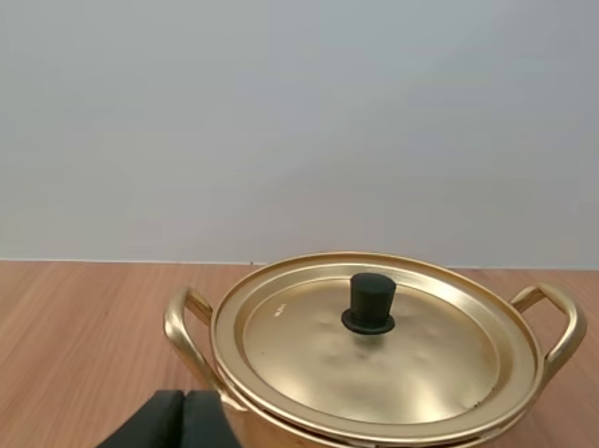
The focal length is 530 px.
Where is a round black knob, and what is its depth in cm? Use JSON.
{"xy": [373, 289], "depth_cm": 26.4}
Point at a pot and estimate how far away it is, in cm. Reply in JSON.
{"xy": [364, 370], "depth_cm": 24.8}
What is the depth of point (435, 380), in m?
0.244
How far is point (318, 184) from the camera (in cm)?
46.6
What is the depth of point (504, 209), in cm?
46.7
